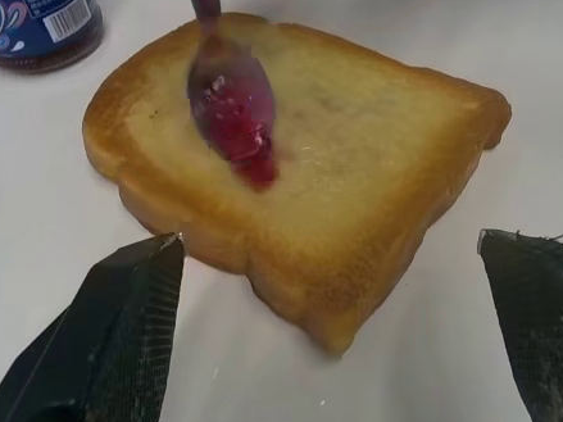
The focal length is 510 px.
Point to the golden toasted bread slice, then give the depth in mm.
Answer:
[357, 163], 165 mm

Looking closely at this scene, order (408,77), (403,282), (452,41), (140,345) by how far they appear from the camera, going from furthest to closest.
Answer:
(452,41)
(408,77)
(403,282)
(140,345)

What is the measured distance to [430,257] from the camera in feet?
0.539

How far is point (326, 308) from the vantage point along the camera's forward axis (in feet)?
0.444

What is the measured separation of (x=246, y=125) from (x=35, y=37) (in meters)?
0.116

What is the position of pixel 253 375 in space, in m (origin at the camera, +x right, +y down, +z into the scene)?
(-0.008, 0.047, 0.145)

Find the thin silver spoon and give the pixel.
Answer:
(218, 62)

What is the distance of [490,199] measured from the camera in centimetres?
17.6

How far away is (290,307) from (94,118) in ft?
0.338

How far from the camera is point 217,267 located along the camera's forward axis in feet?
0.543

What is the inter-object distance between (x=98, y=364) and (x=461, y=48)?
0.213 m

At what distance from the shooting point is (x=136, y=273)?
8.0 centimetres

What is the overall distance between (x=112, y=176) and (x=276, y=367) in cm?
8.9

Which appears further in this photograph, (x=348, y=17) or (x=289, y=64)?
(x=348, y=17)

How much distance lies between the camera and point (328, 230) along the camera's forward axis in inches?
5.86

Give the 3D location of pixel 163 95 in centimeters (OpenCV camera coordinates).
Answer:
(-4.5, -4.4, 19.3)

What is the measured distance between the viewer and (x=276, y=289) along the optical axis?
0.143 metres

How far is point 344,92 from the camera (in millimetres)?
187

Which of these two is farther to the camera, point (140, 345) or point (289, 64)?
point (289, 64)
